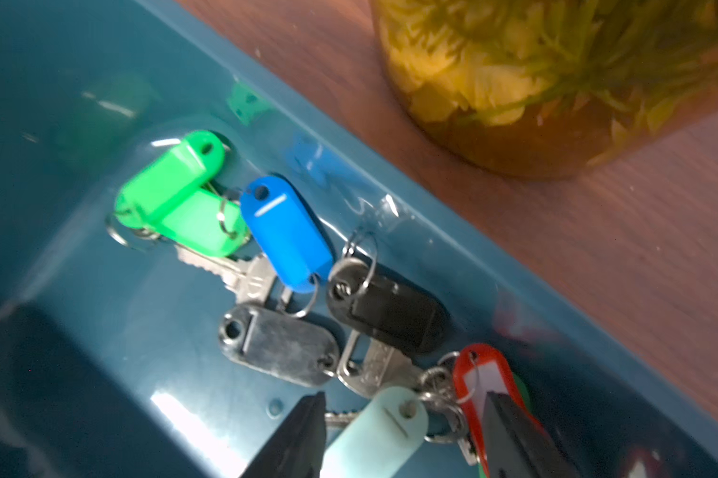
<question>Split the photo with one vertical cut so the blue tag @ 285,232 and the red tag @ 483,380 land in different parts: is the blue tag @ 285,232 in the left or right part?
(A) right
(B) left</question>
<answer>(B) left</answer>
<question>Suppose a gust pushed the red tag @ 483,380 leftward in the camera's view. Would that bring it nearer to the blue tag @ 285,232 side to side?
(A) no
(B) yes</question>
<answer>(B) yes</answer>
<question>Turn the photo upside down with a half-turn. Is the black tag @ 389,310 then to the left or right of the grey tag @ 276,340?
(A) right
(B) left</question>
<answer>(B) left</answer>
